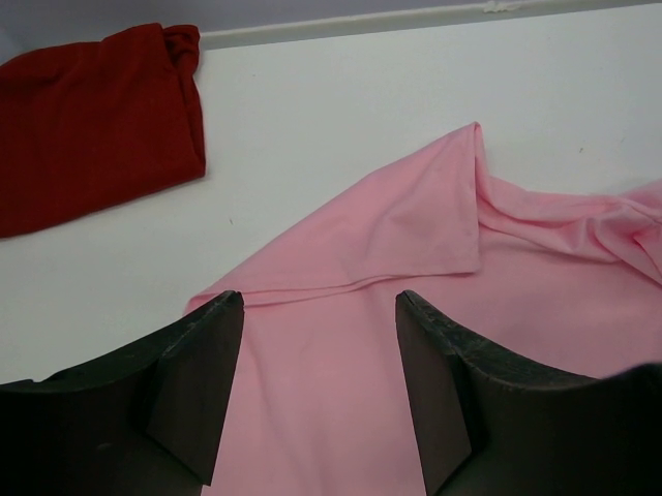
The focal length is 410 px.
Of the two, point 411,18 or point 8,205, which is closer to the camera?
point 8,205

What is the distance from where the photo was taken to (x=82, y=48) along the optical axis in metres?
0.456

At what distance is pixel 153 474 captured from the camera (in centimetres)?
8.1

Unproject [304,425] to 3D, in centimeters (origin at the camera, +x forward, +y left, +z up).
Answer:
(33.7, 2.4, -14.3)

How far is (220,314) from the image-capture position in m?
0.126

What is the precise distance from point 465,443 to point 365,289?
299mm

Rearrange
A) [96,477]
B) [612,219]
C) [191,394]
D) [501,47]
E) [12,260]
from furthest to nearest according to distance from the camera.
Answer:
[501,47]
[12,260]
[612,219]
[191,394]
[96,477]

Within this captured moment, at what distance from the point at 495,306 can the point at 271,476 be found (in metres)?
0.237

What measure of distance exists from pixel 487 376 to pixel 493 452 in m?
0.012

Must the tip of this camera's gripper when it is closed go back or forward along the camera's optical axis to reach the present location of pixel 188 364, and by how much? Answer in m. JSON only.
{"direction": "back", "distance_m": 0.051}

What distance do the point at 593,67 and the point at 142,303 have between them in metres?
0.540

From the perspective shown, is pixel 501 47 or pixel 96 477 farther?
pixel 501 47

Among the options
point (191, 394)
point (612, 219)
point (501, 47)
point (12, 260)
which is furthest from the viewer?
point (501, 47)

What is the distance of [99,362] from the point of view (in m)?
0.084

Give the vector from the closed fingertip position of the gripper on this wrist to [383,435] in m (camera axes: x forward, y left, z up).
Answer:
(0.179, -0.046, -0.132)

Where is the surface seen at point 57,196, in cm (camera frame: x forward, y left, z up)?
(42.3, 29.2, 6.0)

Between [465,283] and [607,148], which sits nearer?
[465,283]

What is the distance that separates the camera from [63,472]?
0.192 ft

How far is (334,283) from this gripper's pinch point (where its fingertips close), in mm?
227

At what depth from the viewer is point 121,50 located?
17.55 inches

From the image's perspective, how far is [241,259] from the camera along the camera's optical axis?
1.301 ft

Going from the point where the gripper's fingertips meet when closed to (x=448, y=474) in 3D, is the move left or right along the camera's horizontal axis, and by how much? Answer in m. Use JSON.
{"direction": "right", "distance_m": 0.030}

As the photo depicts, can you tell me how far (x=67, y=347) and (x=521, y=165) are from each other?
478 millimetres

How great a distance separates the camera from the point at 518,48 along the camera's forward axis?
18.22 inches

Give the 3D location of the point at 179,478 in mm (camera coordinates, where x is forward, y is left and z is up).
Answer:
(93, 36, -52)

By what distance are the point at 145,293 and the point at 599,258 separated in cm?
41.9

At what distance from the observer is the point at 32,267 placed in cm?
41.3
